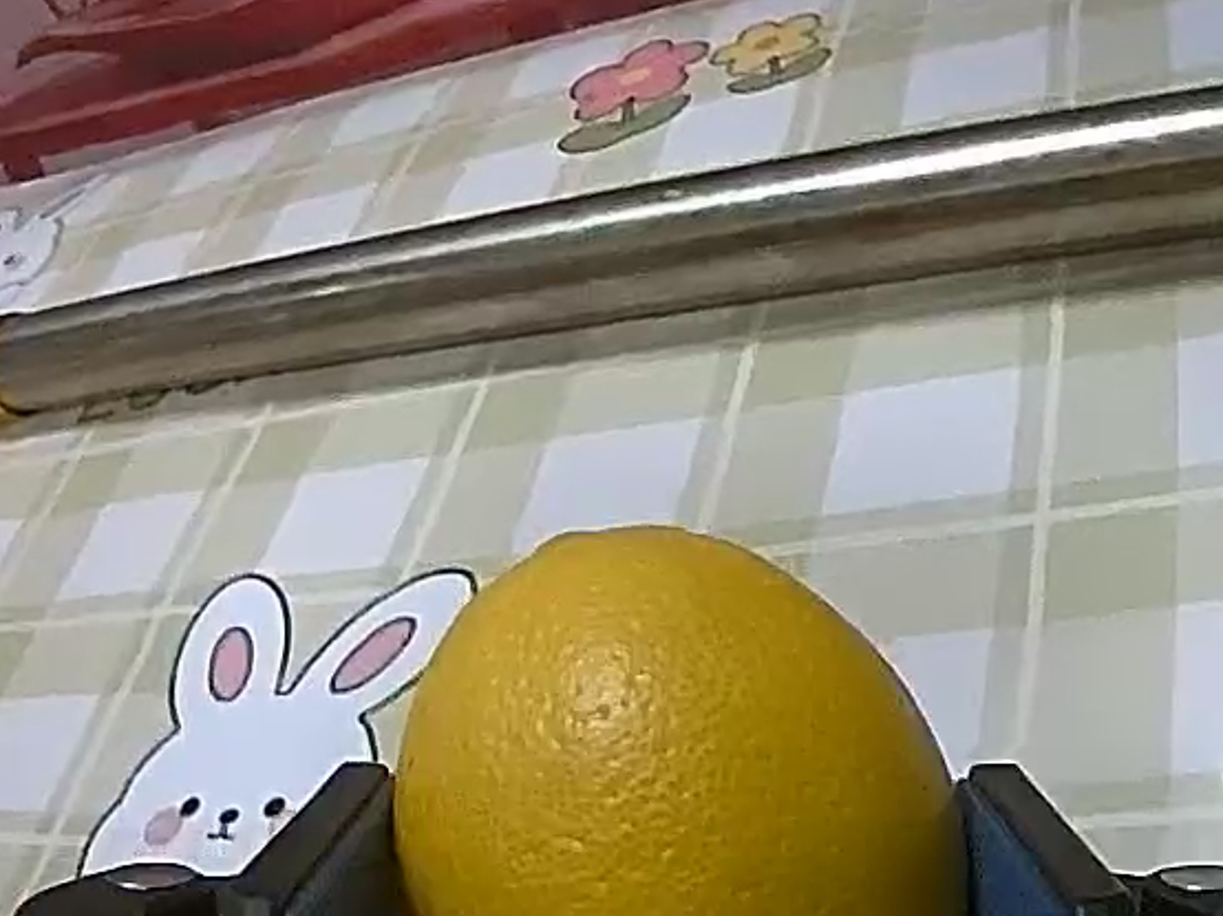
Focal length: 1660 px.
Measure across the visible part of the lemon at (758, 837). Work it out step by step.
True span ≈ 4.3 cm
Edges: (403, 874), (957, 817)
Span in the image = √((957 − 403)² + (874 − 817)²) = 557 px
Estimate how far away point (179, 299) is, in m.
0.435
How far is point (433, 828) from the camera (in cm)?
12.2
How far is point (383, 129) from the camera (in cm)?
54.1
